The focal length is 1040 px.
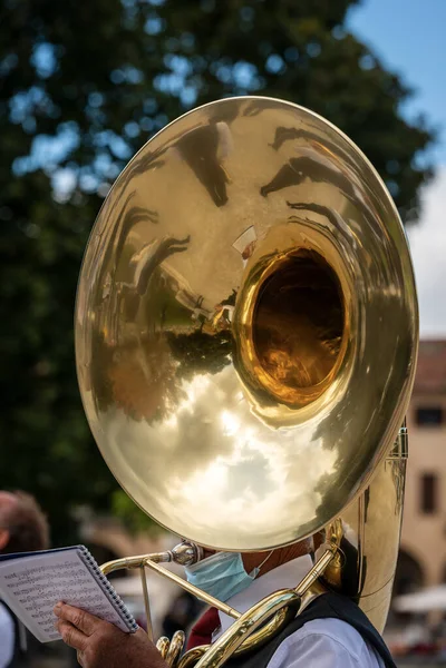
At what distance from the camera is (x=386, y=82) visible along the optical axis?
13.1 metres

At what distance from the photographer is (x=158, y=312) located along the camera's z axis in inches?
83.0

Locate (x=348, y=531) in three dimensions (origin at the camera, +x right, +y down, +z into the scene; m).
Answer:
(0.24, 0.38, 2.00)

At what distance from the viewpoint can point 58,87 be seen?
10.5 m

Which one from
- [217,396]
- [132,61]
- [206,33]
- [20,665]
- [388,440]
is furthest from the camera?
[206,33]

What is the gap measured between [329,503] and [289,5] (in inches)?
450

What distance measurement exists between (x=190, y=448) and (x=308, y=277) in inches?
16.0

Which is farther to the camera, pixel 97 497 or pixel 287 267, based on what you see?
pixel 97 497

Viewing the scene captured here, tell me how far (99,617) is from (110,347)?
21.4 inches

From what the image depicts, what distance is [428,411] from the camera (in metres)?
32.7

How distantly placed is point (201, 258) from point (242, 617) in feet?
2.32

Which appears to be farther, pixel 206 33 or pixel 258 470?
pixel 206 33

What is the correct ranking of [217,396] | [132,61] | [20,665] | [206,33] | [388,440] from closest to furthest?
[388,440] < [217,396] < [20,665] < [132,61] < [206,33]

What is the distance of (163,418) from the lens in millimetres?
2055

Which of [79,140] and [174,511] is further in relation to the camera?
[79,140]

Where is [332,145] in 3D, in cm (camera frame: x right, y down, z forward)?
(19, -32, 176)

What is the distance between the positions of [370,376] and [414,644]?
2199 centimetres

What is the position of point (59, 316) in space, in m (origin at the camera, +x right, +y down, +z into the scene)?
(-1.55, -0.16, 9.87)

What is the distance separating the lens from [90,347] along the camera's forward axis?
6.79ft

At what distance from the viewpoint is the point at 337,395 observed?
1824 millimetres

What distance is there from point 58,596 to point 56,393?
27.3 ft

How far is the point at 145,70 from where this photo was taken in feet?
35.4

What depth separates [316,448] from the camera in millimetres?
1820
